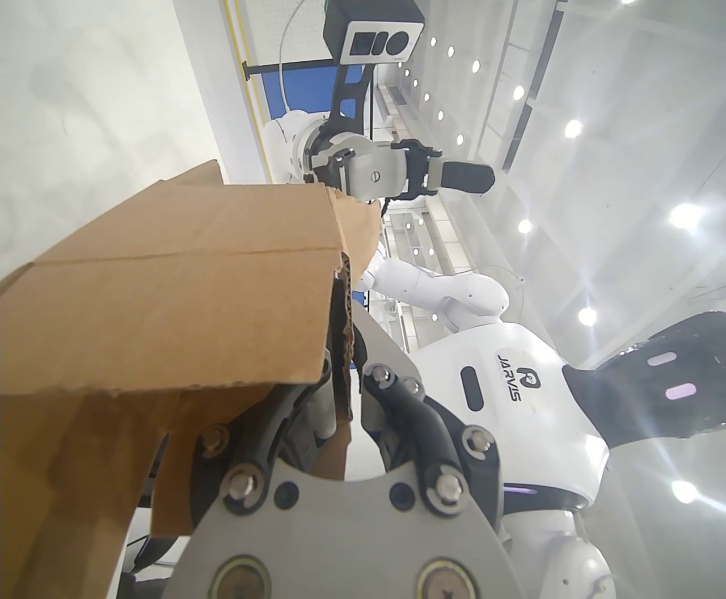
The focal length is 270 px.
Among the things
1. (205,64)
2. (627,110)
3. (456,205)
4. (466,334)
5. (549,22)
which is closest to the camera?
(466,334)

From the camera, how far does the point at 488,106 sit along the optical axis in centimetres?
474.7

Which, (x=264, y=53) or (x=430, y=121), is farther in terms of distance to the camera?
(x=430, y=121)

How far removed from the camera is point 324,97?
2.510 metres

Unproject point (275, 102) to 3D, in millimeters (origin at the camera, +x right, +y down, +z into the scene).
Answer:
(-687, -1936, 2527)

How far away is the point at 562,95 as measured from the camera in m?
3.531

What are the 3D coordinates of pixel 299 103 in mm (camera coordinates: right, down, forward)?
(-455, -1936, 2541)

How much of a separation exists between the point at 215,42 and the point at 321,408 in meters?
2.749

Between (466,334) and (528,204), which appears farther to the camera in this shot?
(528,204)

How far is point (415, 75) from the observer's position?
6.245m

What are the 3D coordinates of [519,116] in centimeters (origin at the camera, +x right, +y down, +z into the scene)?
(284.0, -310.1, 425.6)

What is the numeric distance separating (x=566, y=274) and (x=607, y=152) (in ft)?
5.357

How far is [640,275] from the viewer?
2.983 metres

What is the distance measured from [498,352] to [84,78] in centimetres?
61.3

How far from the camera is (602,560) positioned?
301mm

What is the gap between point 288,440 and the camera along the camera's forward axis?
75mm

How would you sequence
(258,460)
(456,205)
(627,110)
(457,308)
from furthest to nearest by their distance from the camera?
(456,205) > (627,110) > (457,308) > (258,460)

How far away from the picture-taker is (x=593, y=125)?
3.256 metres

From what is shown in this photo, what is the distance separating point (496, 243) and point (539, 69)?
2.699 meters

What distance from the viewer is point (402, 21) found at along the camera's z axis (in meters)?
0.172

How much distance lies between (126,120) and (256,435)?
0.429 metres

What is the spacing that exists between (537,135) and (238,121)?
4.440 m

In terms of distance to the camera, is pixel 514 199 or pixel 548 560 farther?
pixel 514 199
